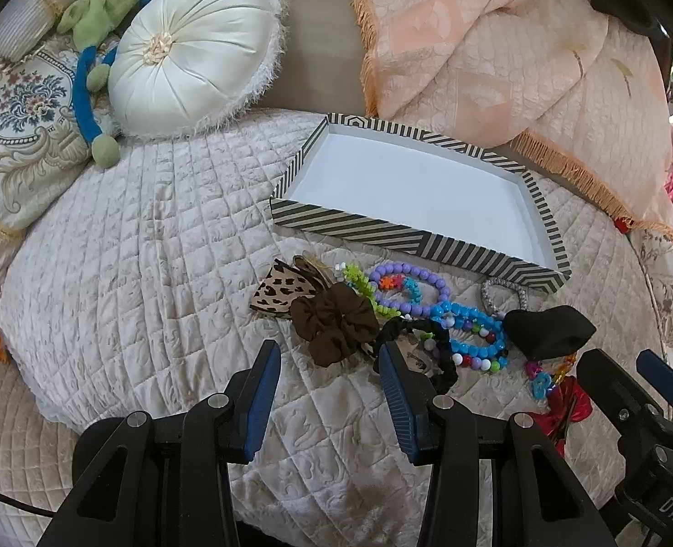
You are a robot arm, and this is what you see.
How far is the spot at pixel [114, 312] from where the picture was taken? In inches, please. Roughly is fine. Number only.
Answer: 8
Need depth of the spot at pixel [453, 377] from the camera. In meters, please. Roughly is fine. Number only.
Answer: 0.19
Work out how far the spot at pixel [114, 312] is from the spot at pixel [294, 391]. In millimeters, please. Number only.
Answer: 192
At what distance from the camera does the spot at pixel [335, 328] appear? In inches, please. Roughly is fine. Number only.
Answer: 7
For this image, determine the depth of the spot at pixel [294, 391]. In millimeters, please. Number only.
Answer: 185
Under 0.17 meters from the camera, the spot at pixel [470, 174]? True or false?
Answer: false
